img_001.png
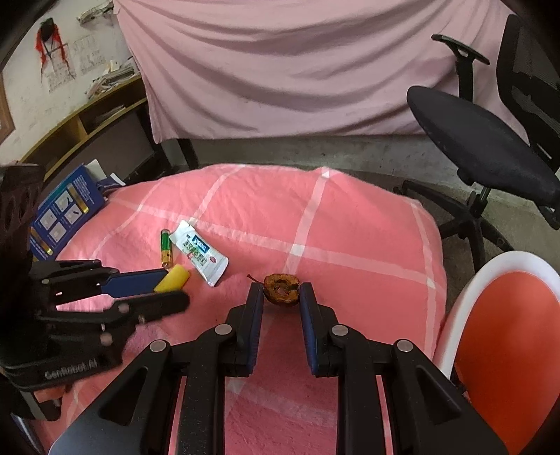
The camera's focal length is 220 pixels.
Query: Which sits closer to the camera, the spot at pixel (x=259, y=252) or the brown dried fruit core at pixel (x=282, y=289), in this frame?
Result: brown dried fruit core at pixel (x=282, y=289)
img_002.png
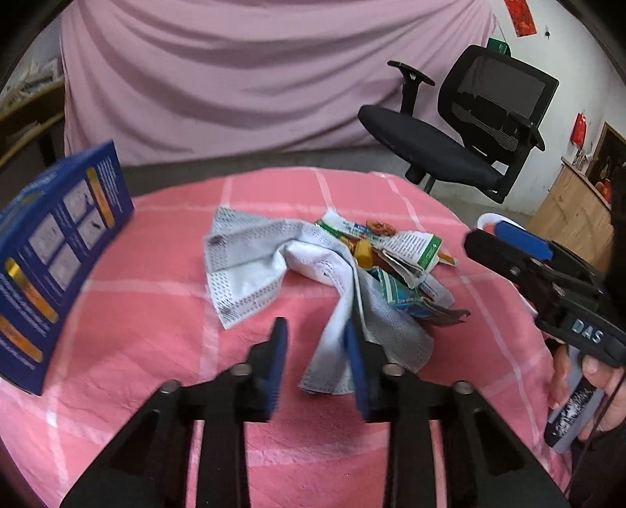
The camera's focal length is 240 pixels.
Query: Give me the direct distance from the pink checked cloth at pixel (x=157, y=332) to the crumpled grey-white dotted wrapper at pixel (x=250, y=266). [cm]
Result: 7.0
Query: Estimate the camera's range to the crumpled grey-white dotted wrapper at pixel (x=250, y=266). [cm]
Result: 12.7
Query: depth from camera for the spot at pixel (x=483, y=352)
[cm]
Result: 13.9
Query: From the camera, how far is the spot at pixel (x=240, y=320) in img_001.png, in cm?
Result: 8.8
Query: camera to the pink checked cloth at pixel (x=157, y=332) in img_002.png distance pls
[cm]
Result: 11.3
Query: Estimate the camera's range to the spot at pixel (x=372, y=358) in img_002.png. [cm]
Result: 8.5
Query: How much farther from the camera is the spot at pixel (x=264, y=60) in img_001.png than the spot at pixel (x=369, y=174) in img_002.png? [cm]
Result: 32.6
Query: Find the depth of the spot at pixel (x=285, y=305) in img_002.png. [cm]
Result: 14.8
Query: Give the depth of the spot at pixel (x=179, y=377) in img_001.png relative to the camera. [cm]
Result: 6.3
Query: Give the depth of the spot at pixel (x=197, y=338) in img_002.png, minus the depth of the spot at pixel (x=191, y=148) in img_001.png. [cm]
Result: -108.9
